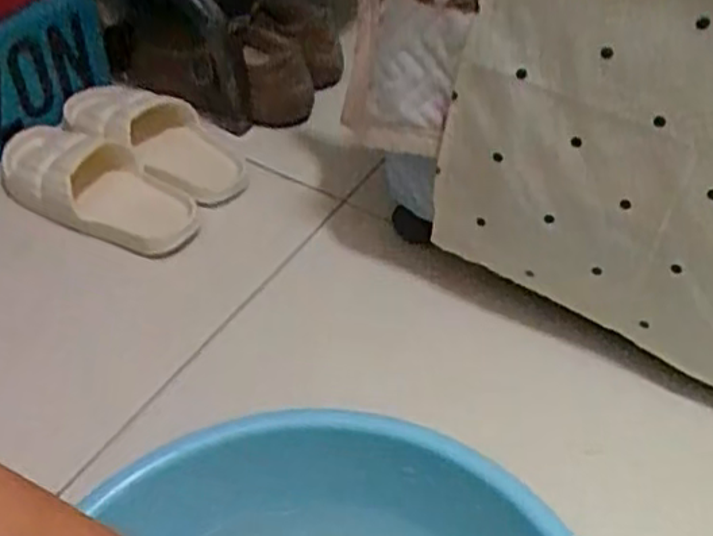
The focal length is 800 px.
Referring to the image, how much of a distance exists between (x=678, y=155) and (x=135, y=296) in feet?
1.828

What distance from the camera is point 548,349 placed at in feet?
2.573

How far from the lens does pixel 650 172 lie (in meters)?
0.620

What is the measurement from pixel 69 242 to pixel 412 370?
1.303ft

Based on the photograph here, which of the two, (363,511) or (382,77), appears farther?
(382,77)

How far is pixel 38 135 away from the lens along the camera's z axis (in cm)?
92.4

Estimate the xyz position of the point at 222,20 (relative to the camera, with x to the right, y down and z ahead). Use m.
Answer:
(-0.154, -0.283, 0.921)

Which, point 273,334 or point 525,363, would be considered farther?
point 273,334

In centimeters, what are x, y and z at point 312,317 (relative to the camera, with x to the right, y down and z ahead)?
(-5.1, 5.8, 92.0)

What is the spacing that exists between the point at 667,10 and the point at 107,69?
696 mm

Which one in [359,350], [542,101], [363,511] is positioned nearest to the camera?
[363,511]

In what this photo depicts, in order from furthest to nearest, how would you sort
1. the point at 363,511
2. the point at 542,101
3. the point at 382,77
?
the point at 382,77
the point at 542,101
the point at 363,511

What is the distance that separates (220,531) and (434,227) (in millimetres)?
364

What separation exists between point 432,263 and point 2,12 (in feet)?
1.859

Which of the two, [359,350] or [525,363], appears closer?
[525,363]

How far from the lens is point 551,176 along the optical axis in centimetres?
67.0

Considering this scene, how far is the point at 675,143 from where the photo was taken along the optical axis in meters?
0.592

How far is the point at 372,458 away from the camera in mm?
564

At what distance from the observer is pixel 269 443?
0.571 m

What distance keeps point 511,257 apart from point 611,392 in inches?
6.53

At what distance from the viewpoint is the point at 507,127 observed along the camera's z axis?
2.198 ft

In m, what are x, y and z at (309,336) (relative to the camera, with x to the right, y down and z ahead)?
(-0.054, 0.080, 0.929)

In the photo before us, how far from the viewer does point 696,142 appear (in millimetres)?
582
